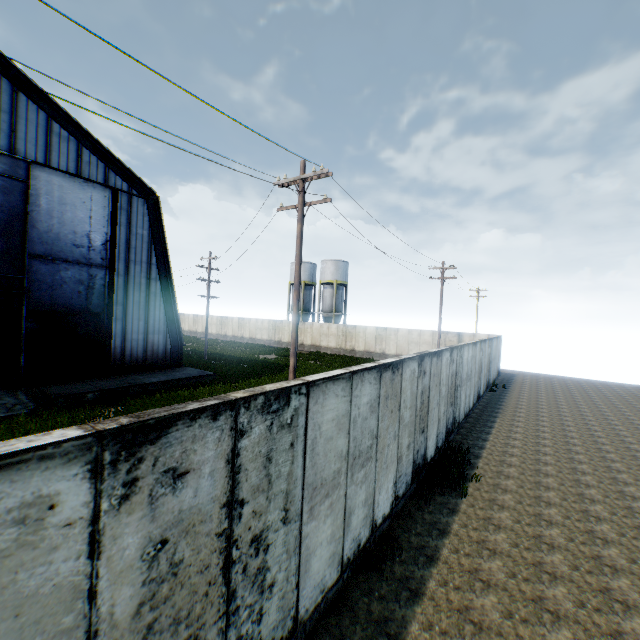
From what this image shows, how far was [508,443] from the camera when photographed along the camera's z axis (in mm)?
12719

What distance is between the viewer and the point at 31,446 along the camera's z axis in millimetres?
1921

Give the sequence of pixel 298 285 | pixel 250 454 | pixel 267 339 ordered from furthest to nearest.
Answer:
pixel 267 339
pixel 298 285
pixel 250 454

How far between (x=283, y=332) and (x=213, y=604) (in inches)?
1560

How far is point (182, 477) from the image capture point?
9.07ft

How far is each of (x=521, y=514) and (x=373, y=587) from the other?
4.74 m

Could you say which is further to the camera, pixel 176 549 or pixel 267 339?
pixel 267 339

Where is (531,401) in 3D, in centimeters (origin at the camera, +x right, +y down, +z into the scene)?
(1326, 511, 2006)

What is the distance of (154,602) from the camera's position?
8.57 ft

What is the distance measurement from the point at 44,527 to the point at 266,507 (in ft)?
7.22

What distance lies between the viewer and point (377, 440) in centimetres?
629

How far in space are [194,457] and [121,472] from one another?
0.62 m

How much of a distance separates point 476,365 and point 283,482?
50.5ft

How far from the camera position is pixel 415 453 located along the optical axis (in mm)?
8453

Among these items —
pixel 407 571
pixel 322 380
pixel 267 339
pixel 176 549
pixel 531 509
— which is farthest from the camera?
pixel 267 339

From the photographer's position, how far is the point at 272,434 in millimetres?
3707

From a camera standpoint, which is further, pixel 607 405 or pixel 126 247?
pixel 607 405

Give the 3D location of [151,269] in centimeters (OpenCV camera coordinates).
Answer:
(-1057, -317, 2008)

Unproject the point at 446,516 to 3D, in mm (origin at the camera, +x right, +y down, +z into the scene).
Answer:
(3054, 4745, 7727)

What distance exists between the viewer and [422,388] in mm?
8680

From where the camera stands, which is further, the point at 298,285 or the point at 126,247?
the point at 126,247

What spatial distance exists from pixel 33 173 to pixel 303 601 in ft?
66.7

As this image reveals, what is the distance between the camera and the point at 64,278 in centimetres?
1641
